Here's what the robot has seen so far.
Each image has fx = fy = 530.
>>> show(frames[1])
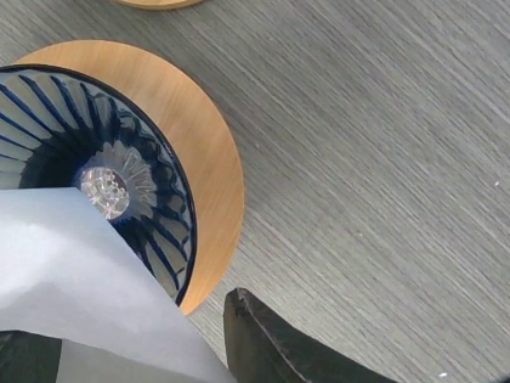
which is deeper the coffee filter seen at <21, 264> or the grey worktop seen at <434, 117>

The grey worktop

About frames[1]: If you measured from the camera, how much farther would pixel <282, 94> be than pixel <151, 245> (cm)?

9.4 cm

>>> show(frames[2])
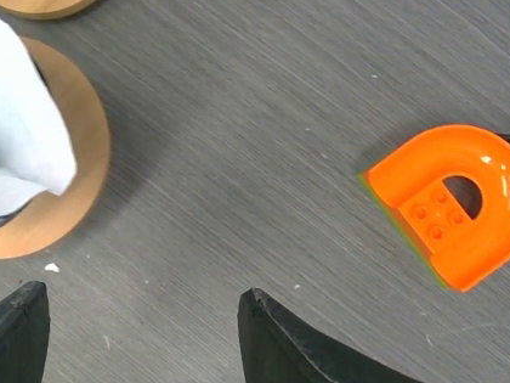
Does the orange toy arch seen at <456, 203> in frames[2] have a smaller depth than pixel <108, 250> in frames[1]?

No

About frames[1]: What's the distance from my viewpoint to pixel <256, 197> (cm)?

29.6 cm

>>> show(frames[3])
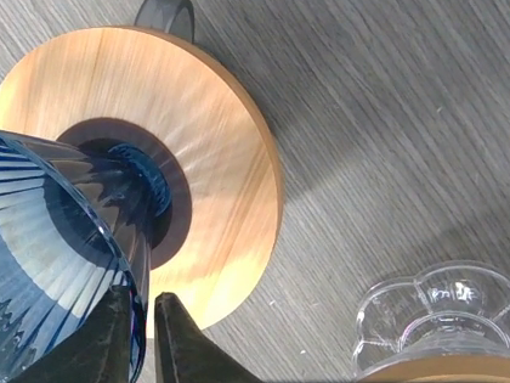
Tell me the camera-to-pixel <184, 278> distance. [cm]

19.2 cm

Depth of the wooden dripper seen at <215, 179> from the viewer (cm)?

17.6 cm

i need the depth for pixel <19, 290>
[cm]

16.5 cm

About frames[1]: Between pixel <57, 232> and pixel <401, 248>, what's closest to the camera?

Pixel <57, 232>

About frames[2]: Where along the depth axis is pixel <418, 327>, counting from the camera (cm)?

37.8 cm

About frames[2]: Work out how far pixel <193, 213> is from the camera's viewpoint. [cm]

36.6 cm

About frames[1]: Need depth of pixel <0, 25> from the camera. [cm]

28.1 cm

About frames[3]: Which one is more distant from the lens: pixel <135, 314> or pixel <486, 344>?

Pixel <486, 344>

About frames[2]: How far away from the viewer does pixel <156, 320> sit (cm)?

35.6 cm

